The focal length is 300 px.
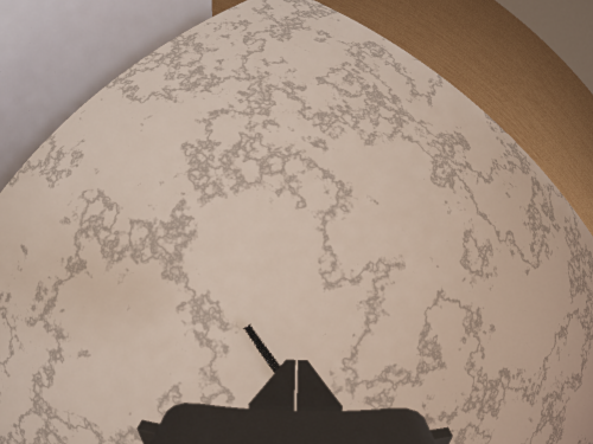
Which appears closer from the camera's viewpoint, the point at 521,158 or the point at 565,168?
the point at 521,158

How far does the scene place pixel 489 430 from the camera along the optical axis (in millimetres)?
216

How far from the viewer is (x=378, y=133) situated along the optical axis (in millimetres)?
312

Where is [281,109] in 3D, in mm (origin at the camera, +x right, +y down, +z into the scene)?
(-15, -118, 302)

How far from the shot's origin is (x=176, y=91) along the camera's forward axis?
29.2cm

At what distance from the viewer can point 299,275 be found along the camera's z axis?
0.244 m

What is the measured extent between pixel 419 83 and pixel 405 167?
154mm

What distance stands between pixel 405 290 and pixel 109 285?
25.6 centimetres

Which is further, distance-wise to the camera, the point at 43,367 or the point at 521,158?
the point at 521,158

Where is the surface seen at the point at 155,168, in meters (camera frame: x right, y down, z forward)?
(-0.129, -0.051, 0.257)

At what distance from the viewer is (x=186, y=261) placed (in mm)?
233

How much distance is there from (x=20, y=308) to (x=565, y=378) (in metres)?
0.629

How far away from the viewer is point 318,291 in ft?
0.793

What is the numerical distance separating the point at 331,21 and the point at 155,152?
0.318m

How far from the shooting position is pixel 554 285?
0.954ft

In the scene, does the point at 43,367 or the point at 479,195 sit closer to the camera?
the point at 43,367

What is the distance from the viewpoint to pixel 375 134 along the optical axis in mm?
311

